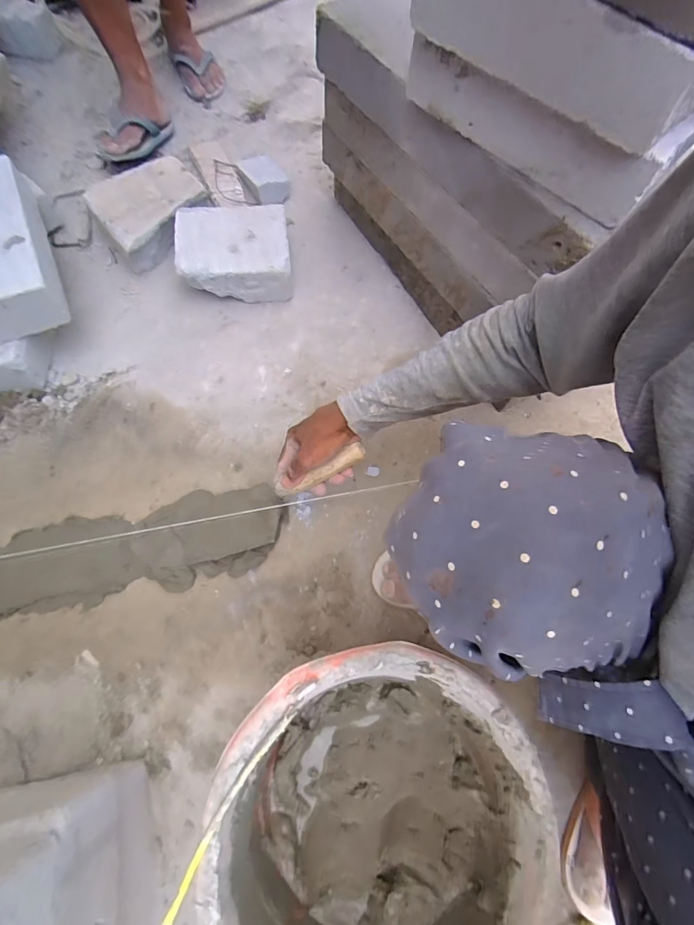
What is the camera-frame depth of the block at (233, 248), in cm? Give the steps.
Edge pixels: (174, 254), (290, 254)
Physical span parallel to the image plane ≈ 21.6 cm
Span in pixels = 290 - 174 = 116 px
Focal length ≈ 400 px
Distance = focal length · physical span / span in pixels = 400 · 21.6 / 116 = 74.5 cm
